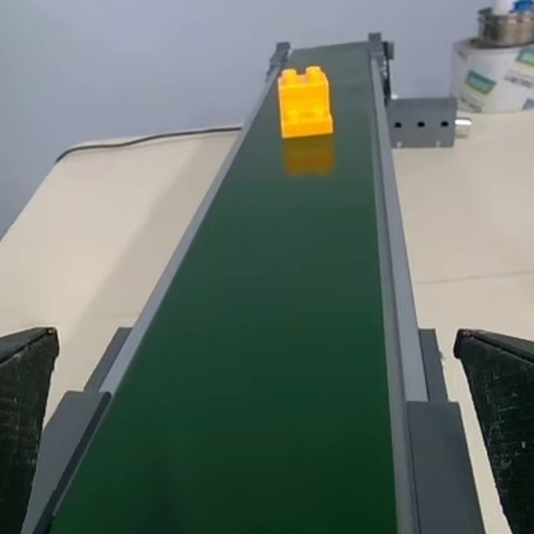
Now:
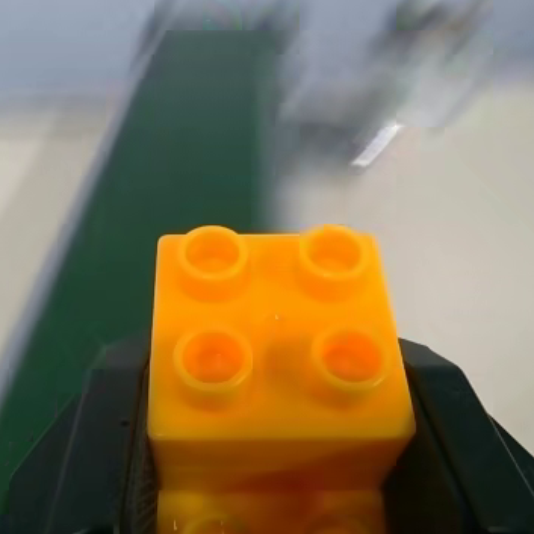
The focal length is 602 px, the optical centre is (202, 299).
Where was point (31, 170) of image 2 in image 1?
[187, 168]
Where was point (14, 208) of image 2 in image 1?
[177, 189]
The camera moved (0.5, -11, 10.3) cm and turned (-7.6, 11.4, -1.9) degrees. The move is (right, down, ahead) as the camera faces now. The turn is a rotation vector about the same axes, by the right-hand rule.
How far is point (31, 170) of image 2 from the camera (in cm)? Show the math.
Match in image 1: (187, 168)
Lens distortion: small
With the camera's turn undone = (187, 168) rotated by (7.6, -11.4, 1.9) degrees = (68, 74)
Disparity in y = 74 − 170 = -96 px
Pixels from centre = 74 − 299 = -225 px
Depth = (focal length × move down − pixels from centre × move ahead) ÷ disparity = (602 × (-11) − (-225) × 10.3) ÷ (-96) = (-6622 − (-2317.5)) ÷ (-96) = -4304.5 ÷ (-96) = 44.8 cm
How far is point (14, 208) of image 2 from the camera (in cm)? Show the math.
Match in image 1: (177, 189)
Lens distortion: small
With the camera's turn undone = (177, 189) rotated by (7.6, -11.4, 1.9) degrees = (57, 96)
Disparity in y = 96 − 208 = -112 px
Pixels from centre = 96 − 299 = -203 px
Depth = (focal length × move down − pixels from centre × move ahead) ÷ disparity = (602 × (-11) − (-203) × 10.3) ÷ (-112) = (-6622 − (-2090.9)) ÷ (-112) = -4531.1 ÷ (-112) = 40.5 cm
